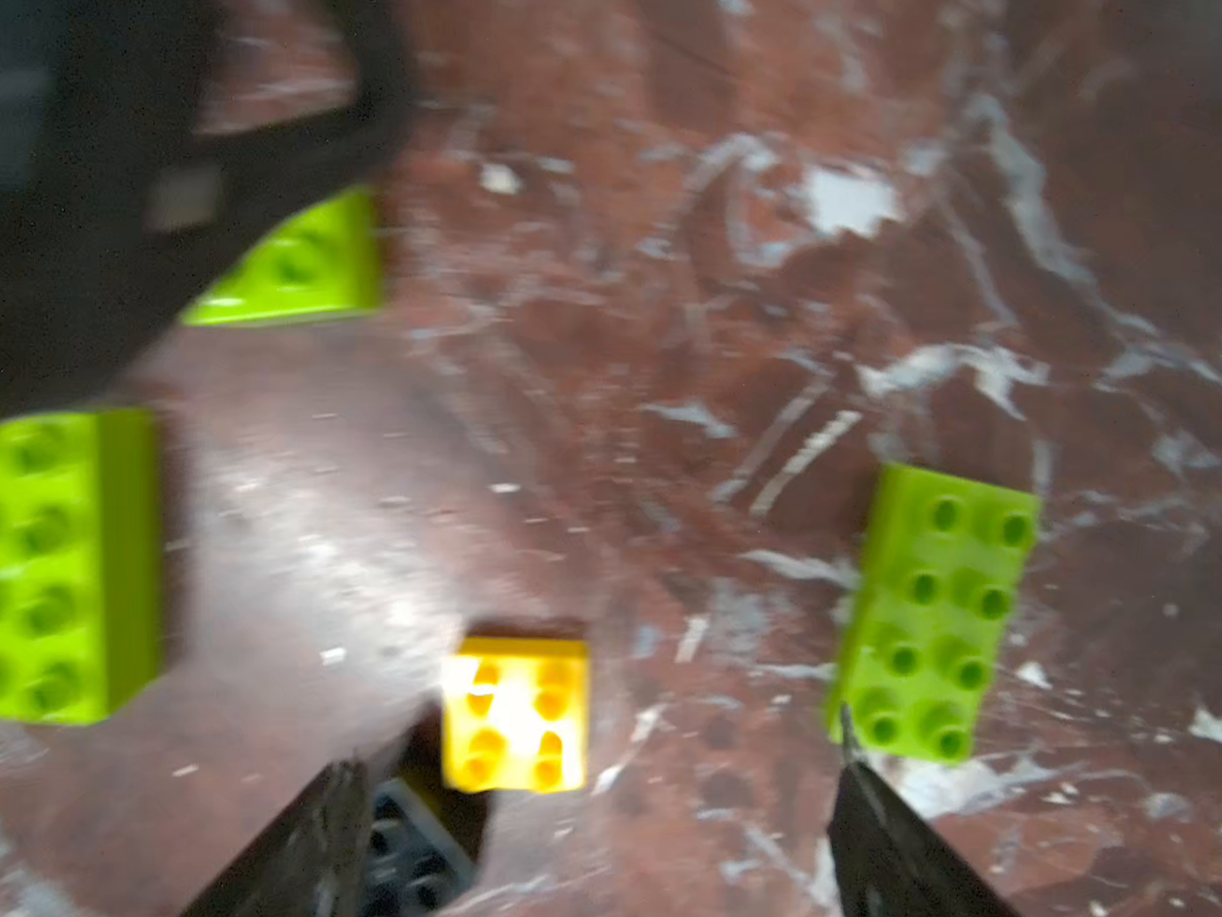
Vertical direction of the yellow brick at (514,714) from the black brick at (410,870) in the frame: up
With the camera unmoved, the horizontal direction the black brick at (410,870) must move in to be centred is right.
